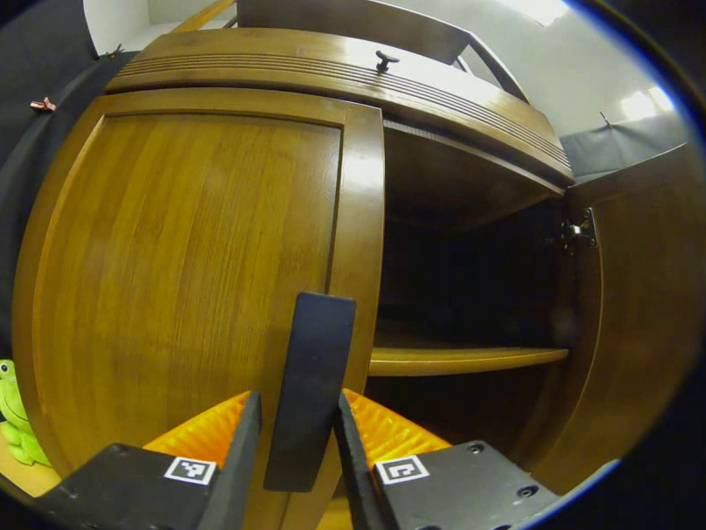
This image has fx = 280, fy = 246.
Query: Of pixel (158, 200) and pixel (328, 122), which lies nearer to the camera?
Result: Pixel (158, 200).
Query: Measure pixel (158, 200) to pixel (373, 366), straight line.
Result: 19.3 centimeters.
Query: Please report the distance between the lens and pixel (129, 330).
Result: 13.1 centimeters.
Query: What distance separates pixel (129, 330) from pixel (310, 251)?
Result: 13.3 centimeters.
